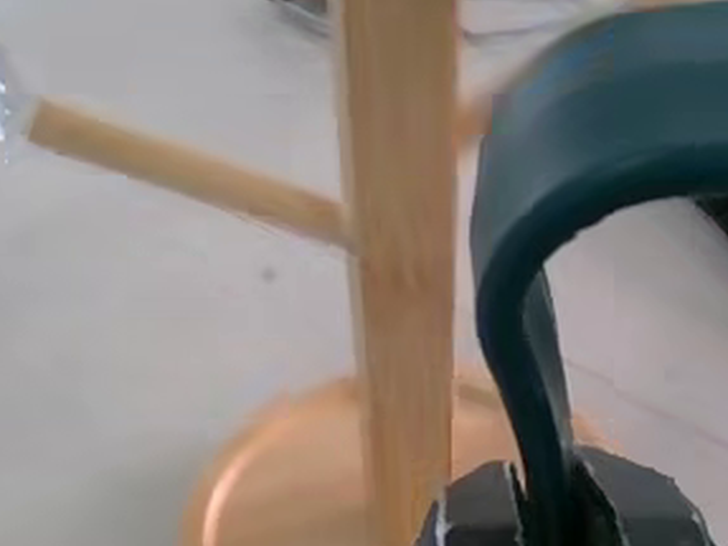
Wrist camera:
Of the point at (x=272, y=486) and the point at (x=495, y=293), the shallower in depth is the point at (x=495, y=293).
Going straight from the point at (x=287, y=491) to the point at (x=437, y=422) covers 6.2 centimetres.
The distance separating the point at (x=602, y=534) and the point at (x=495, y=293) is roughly 2.2 centimetres.
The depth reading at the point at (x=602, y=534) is 7.5 centimetres.
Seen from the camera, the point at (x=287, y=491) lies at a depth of 27.6 centimetres.
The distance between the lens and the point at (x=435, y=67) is 18.5 centimetres.
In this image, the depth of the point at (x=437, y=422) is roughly 23.4 centimetres.
